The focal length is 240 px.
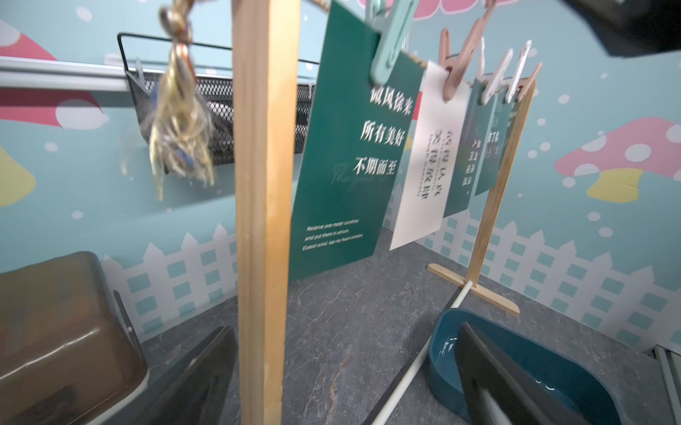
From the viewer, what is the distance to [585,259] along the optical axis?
1.800 ft

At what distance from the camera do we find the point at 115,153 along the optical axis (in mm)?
371

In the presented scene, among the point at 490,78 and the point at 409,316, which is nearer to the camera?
the point at 490,78

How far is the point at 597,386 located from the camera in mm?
355

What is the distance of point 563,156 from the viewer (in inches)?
21.02

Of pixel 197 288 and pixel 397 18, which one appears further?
pixel 197 288

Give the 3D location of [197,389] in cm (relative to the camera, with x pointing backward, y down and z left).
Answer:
(-7.3, 5.3, 4.5)

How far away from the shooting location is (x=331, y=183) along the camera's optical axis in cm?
14.4

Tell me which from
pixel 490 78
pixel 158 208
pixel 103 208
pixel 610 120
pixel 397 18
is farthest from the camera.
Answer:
pixel 610 120

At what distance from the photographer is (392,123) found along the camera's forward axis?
0.16 metres

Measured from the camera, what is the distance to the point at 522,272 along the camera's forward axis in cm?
64.8

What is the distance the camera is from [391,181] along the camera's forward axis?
0.620 feet

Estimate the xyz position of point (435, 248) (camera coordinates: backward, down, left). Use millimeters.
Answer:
(-822, 138, -316)

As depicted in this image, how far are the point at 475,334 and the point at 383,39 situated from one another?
13.3 cm

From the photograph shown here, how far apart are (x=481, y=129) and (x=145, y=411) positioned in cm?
36.2

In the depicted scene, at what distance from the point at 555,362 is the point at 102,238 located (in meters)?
0.77

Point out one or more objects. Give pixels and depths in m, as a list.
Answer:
- white postcard (424,157): 0.223 m

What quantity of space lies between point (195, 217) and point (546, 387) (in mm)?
703
